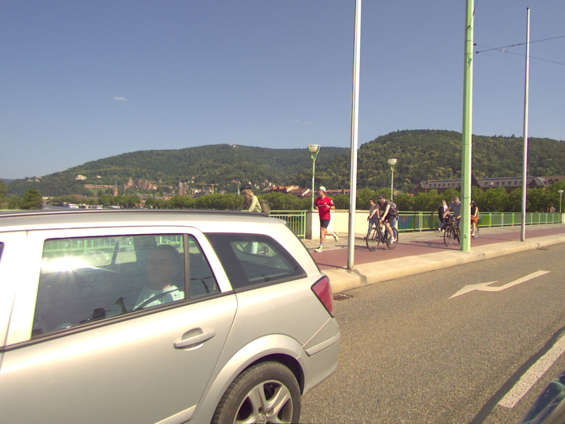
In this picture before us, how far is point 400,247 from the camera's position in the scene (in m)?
11.4

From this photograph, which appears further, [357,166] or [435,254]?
[435,254]

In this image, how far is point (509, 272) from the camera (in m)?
8.71

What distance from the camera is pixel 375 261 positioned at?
28.2 feet

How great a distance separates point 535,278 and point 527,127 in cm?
1042

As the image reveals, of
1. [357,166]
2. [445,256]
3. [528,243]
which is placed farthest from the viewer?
[528,243]

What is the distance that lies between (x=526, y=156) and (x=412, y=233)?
5.73 metres

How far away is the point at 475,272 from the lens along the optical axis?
27.9ft

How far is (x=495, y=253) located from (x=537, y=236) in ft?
27.3

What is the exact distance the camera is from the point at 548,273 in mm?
8337

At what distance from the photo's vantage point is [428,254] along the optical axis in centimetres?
1011

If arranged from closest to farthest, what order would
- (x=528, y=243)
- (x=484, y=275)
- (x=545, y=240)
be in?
(x=484, y=275) → (x=528, y=243) → (x=545, y=240)

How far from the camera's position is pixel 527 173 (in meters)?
15.3

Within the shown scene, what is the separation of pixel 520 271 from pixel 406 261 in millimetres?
2800

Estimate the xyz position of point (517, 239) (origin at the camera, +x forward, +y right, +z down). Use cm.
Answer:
(1550, 1048, 115)

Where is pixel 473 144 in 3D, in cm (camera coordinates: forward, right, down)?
(1148, 633, -214)

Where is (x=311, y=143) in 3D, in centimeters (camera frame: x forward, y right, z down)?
(1304, 115, -245)

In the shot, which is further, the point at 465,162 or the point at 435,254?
the point at 465,162

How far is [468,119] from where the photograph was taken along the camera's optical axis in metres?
11.4

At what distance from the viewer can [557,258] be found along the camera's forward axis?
37.0 feet

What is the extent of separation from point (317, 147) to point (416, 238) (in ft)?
18.7

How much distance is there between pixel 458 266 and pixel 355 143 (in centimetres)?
453

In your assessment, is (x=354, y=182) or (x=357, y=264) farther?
(x=357, y=264)
